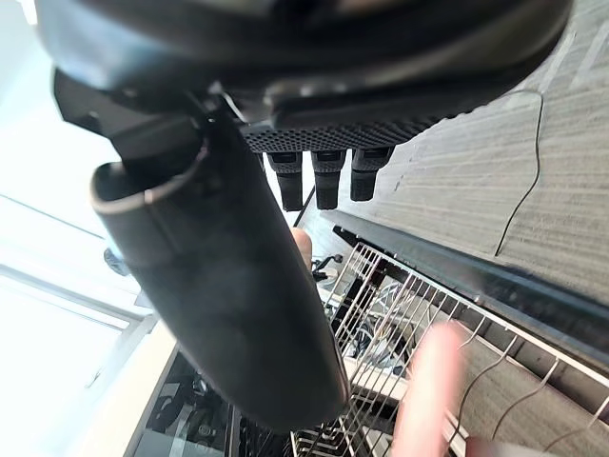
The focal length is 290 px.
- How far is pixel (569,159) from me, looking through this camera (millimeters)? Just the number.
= 806
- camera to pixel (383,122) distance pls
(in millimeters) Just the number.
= 65
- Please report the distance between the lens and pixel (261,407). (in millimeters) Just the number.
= 74
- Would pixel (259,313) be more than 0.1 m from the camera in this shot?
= no
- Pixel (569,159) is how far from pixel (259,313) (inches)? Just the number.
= 43
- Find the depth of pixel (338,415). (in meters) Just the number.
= 0.09
